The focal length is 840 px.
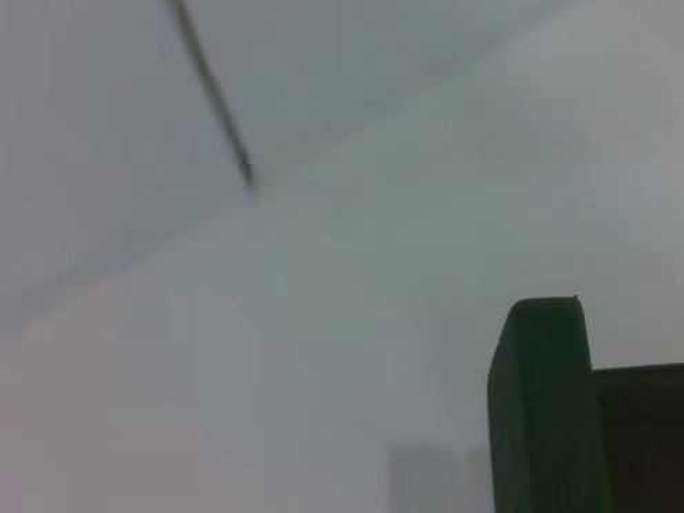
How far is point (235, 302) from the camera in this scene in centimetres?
78.2

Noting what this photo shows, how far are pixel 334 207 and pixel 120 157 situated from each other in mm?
206

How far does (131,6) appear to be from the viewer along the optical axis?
25.27 inches

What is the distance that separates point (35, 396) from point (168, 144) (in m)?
0.256

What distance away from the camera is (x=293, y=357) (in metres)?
0.730

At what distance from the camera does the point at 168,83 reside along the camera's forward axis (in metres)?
0.710

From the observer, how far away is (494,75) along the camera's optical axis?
874mm

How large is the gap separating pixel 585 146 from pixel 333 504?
40.0cm

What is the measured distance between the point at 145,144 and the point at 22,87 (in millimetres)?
122

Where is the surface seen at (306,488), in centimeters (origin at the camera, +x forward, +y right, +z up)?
(65.5, -2.7, -17.9)

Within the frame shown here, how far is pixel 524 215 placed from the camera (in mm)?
755

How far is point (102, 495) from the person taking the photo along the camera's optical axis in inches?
27.29

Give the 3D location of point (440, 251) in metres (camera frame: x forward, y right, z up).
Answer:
(0.757, 0.089, 0.004)

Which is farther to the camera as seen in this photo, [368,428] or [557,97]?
[557,97]

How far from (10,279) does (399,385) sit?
37.4 centimetres

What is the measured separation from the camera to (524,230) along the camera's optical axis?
29.34 inches

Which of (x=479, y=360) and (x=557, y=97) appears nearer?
(x=479, y=360)

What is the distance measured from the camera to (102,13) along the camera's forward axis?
0.635 meters

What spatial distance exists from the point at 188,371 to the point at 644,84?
0.511m

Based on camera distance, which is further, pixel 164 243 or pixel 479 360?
pixel 164 243

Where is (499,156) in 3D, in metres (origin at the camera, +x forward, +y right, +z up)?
(0.805, 0.152, 0.097)
